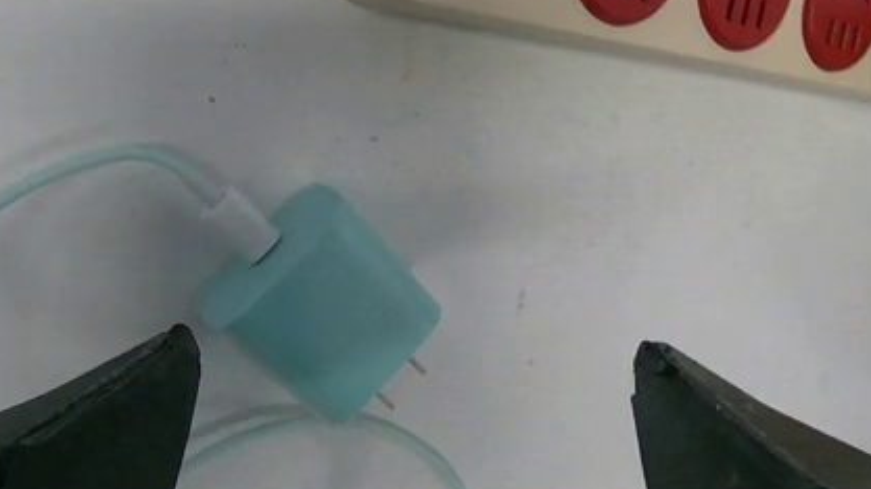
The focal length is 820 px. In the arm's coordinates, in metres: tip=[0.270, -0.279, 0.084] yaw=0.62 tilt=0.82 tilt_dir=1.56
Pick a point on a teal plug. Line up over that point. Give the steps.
Teal plug: pixel (331, 310)
Where the gripper would land: (314, 293)
Gap right in the image ≈ 0.004 m
Gap up in the image ≈ -0.004 m
Image right, in the arm's axes = (cos(yaw), sin(yaw)) = (cos(0.62), sin(0.62)) = (0.814, 0.581)
Image up, in the arm's axes = (-sin(yaw), cos(yaw)) = (-0.581, 0.814)
Move = gap right × image right + gap up × image up = 0.004 × (0.814, 0.581) + (-0.004) × (-0.581, 0.814) = (0.006, -0.001) m
Goal = tip + move = (0.270, -0.279) + (0.006, -0.001) = (0.276, -0.280) m
Distance to move = √(0.006² + (-0.001)²) = 0.006 m
Already lined up (within 0.02 m)? 0.006 < 0.02, so yes
